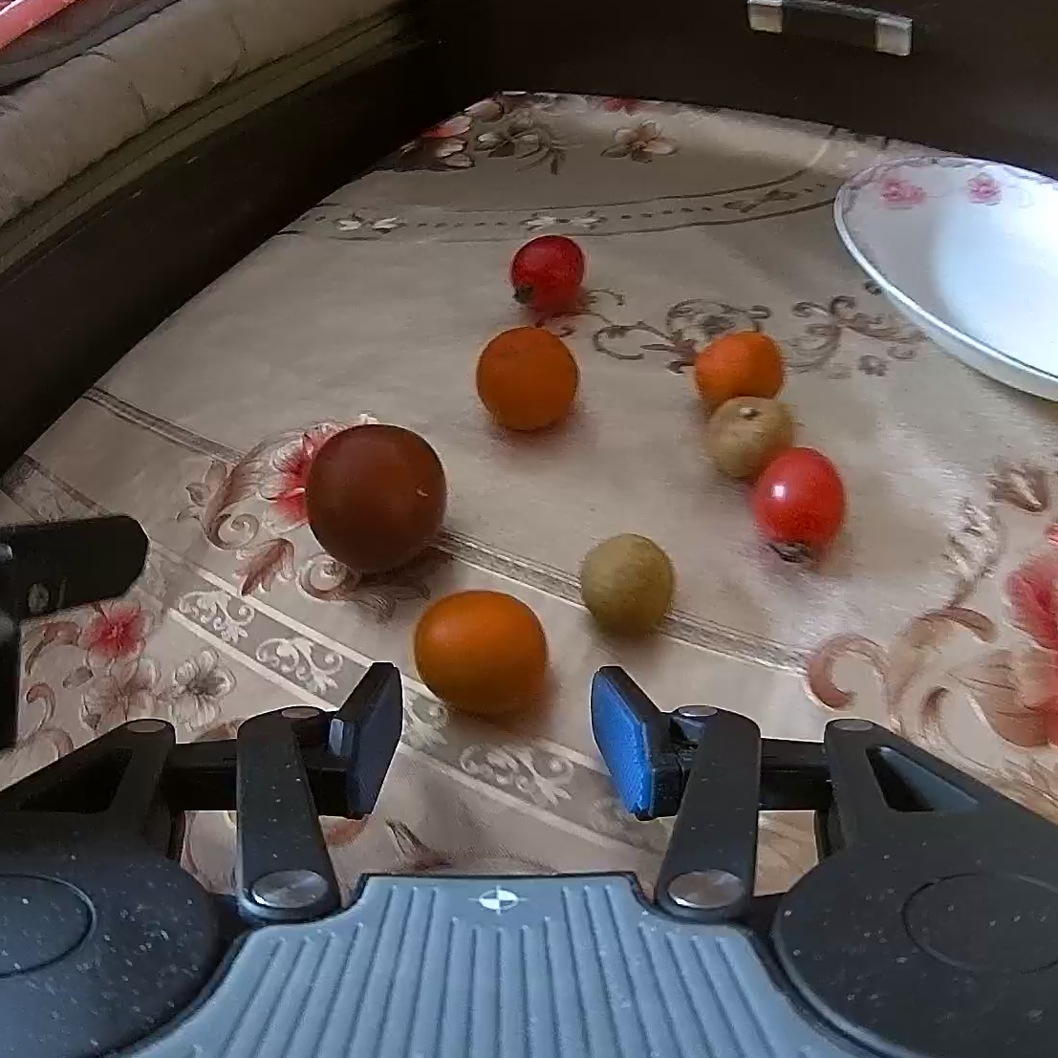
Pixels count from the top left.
Input: Width across the small orange fruit at 480,648, please.
Output: 0.033 metres
Input: How wide do my fingers need to spread to hold the red fruit at 549,265?
Output: About 0.030 metres, judging by the image.
Input: Which of these two is further from the camera: the small orange fruit at 480,648, the red fruit at 549,265?
Output: The red fruit is the more distant one.
Input: Which has the larger distance to the camera, the dark red tomato at 798,493 or the white plate at 1016,269?
Output: The white plate is more distant.
